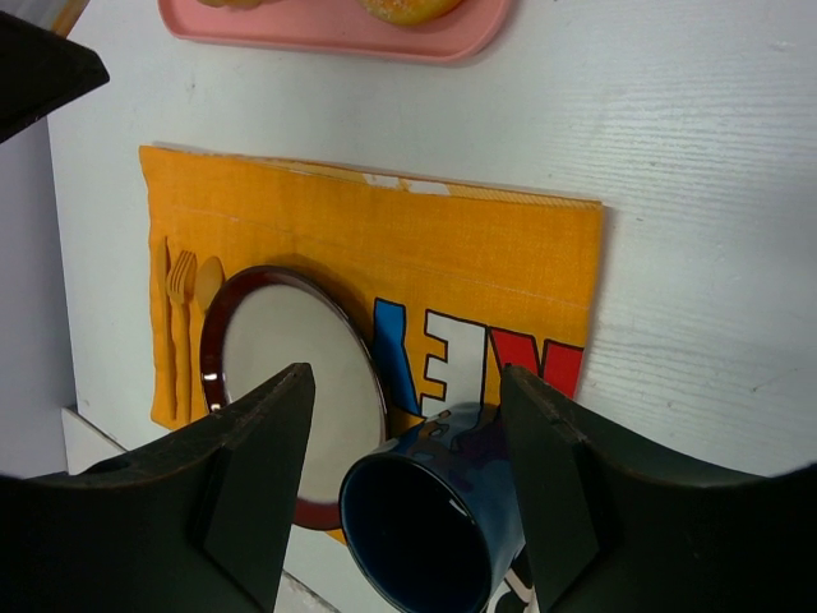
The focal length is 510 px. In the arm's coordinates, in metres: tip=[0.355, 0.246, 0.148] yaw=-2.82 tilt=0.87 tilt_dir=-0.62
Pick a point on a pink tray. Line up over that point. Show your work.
Pink tray: pixel (333, 26)
Where the gripper would land: (557, 303)
Error right in the picture ≈ -0.151 m
Error up in the picture ≈ 0.161 m
Picture right, in the arm's axes = (cos(yaw), sin(yaw)) = (cos(-2.82), sin(-2.82)) = (-0.949, -0.316)
Picture up, in the arm's axes = (-sin(yaw), cos(yaw)) = (0.316, -0.949)
Move = error right × picture right + error up × picture up = -0.151 × (-0.949, -0.316) + 0.161 × (0.316, -0.949) = (0.194, -0.105) m
Goal = tip + move = (0.355, 0.246) + (0.194, -0.105) = (0.549, 0.141) m
Distance to move = √(0.194² + (-0.105)²) = 0.221 m
Lined up to begin with (within 0.02 m)? 0.221 ≥ 0.02, so no
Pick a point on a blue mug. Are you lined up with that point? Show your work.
Blue mug: pixel (429, 511)
Where the gripper would land: (557, 303)
Error right in the picture ≈ -0.059 m
Error up in the picture ≈ -0.125 m
Picture right, in the arm's axes = (cos(yaw), sin(yaw)) = (cos(-2.82), sin(-2.82)) = (-0.949, -0.316)
Picture up, in the arm's axes = (-sin(yaw), cos(yaw)) = (0.316, -0.949)
Move = error right × picture right + error up × picture up = -0.059 × (-0.949, -0.316) + (-0.125) × (0.316, -0.949) = (0.016, 0.137) m
Goal = tip + move = (0.355, 0.246) + (0.016, 0.137) = (0.371, 0.383) m
Distance to move = √(0.016² + 0.137²) = 0.138 m
Lined up (within 0.02 m)? 0.138 ≥ 0.02, so no
